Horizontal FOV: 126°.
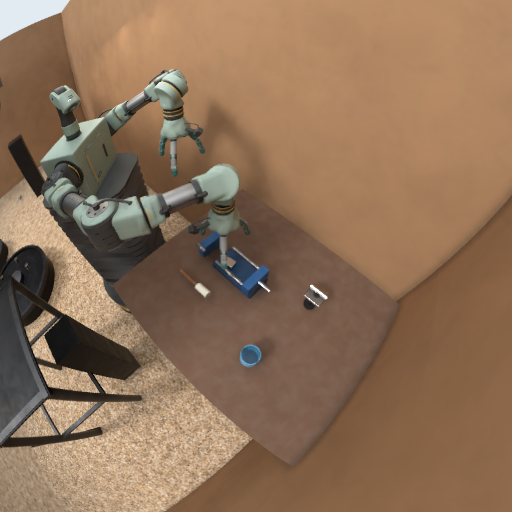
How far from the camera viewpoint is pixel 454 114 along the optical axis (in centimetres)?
33.5

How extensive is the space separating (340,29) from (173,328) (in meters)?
1.001

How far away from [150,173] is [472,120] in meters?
2.225

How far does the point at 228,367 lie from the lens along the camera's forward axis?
2.076 feet

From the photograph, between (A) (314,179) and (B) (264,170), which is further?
(B) (264,170)

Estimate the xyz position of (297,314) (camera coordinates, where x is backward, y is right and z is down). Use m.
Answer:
(-0.743, 0.137, 0.193)

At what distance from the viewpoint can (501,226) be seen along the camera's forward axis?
33.1 cm

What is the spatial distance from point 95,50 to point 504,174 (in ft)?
9.169

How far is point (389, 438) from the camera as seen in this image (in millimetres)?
285

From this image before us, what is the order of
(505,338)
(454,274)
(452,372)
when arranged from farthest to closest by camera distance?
(454,274) > (452,372) > (505,338)

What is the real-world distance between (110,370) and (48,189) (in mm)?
983

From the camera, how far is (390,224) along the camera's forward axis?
26.85 inches

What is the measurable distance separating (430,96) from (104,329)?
2.029m

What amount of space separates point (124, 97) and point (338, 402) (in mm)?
2289

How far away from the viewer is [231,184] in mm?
484

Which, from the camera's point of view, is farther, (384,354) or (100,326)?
(100,326)

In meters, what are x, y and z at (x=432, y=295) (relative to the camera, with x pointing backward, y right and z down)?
(-0.554, 0.532, 0.119)

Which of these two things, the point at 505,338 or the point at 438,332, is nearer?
the point at 505,338

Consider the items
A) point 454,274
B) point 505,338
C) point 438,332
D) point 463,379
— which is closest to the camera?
point 505,338

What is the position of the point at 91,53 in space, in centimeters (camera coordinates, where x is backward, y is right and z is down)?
(-122.1, -159.8, -196.7)

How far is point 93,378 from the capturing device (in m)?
0.826

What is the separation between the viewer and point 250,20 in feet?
1.582

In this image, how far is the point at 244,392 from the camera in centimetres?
59.5
